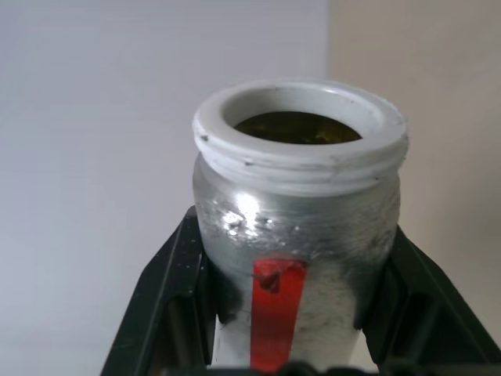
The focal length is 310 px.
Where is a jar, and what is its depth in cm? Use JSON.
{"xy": [298, 218], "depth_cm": 5.3}
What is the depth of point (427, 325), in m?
0.061
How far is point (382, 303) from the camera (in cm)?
6.8
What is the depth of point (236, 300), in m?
0.065
